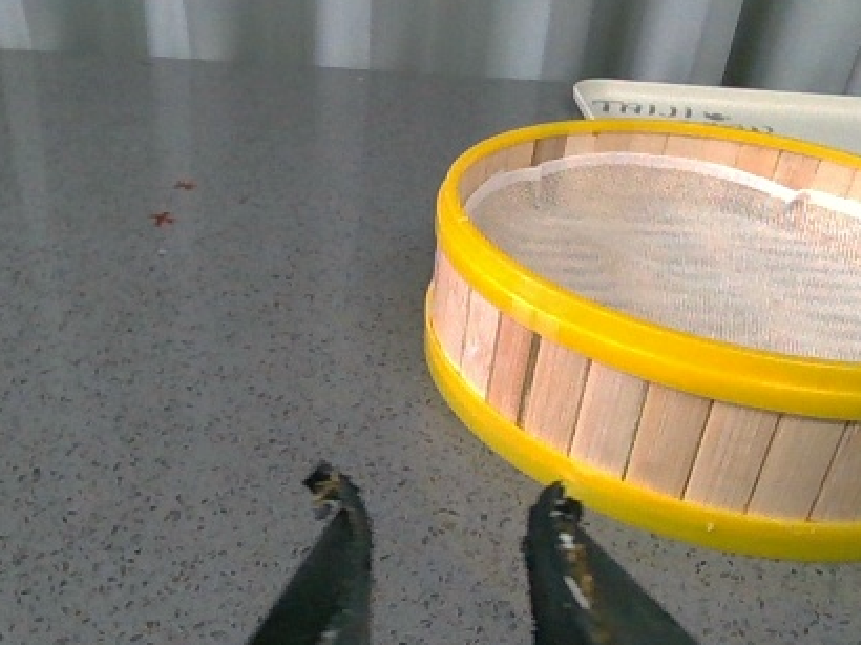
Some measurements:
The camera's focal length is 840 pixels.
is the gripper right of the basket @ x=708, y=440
Nope.

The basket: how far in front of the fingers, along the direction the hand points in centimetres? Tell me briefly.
Still 11.3 cm.

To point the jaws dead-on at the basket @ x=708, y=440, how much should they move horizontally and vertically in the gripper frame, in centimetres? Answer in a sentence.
It's 8.8 cm to the right and 6.9 cm down in the gripper's frame.

